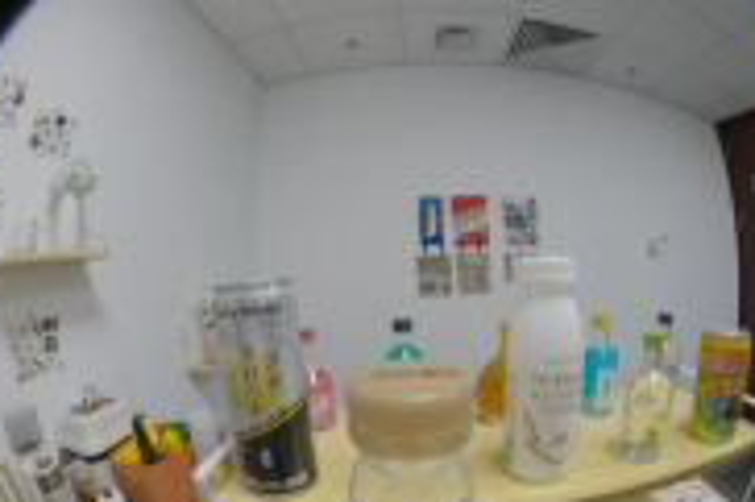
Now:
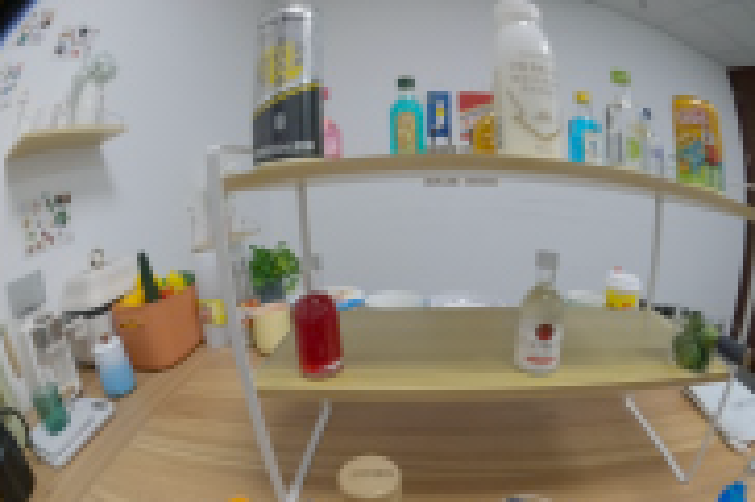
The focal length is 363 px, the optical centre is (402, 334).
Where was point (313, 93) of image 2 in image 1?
[299, 414]
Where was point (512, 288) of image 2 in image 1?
hidden
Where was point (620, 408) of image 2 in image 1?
out of view
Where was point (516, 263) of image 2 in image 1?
hidden
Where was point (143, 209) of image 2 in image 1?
[134, 333]
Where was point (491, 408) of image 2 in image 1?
out of view
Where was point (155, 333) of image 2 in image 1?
[157, 493]
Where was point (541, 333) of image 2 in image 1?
out of view
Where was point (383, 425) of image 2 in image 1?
out of view
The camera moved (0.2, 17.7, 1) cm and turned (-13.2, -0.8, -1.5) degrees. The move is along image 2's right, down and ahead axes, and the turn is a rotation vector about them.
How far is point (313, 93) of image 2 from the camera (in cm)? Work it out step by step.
Match in image 1: (299, 414)
Lens distortion: too large to triangulate
Estimated depth ≈ 21.7 cm
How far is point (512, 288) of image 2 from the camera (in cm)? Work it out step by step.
Match in image 1: hidden, so can't triangulate
Estimated depth ≈ 211.3 cm
